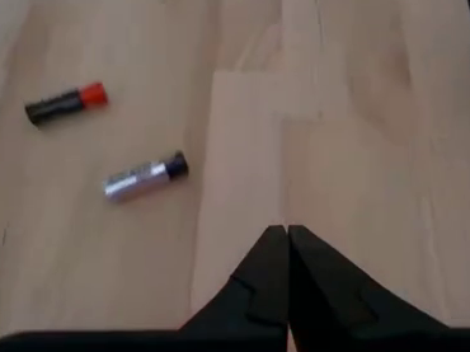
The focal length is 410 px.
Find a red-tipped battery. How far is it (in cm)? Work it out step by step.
Location: (66, 103)
Edge pixels: (28, 117), (106, 91)
Size in the image = √((106 − 28)² + (117 − 91)²) = 82 px
Physical size ≈ 4.8 cm
Depth = focal length × physical size / size in the image = 410 × 4.8 / 82 = 24.0 cm
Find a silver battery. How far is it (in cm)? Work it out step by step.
Location: (144, 178)
Edge pixels: (104, 193), (186, 162)
Size in the image = √((186 − 104)² + (193 − 162)²) = 88 px
Physical size ≈ 4.8 cm
Depth = focal length × physical size / size in the image = 410 × 4.8 / 88 = 22.4 cm
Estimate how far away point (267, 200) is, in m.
0.239
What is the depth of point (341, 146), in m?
0.257
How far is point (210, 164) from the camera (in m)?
0.247
